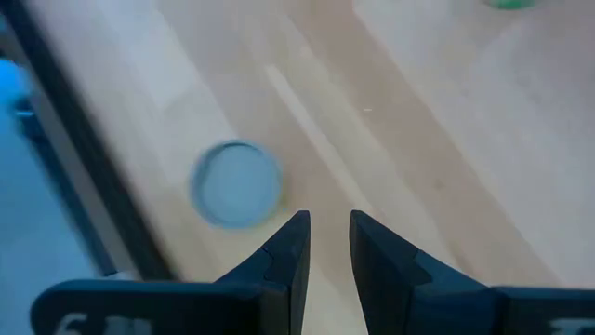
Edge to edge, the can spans 7 centimeters.
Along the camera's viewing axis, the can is 22 centimeters out.
